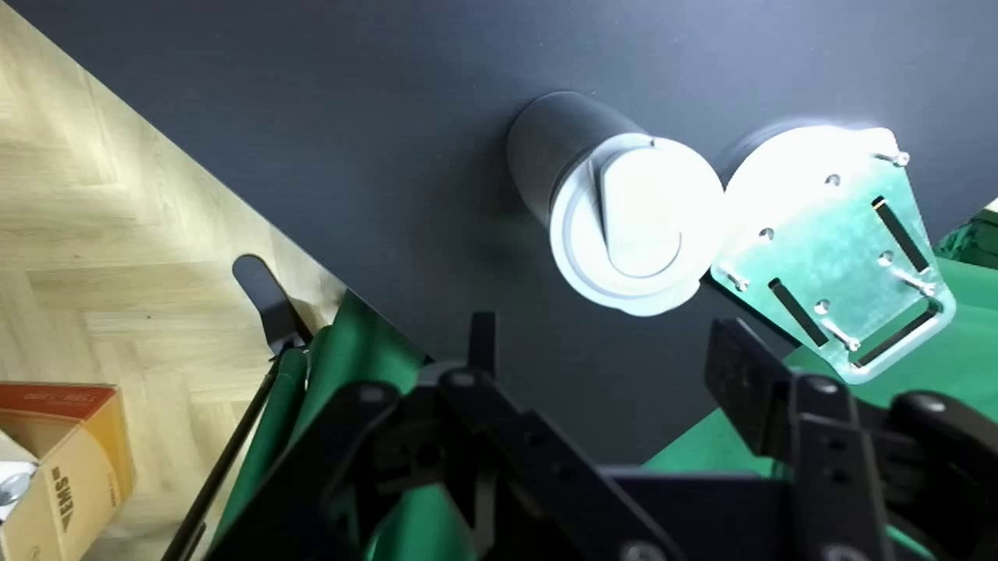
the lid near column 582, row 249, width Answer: About 8.8 centimeters
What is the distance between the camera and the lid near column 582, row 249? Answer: About 27.9 centimeters
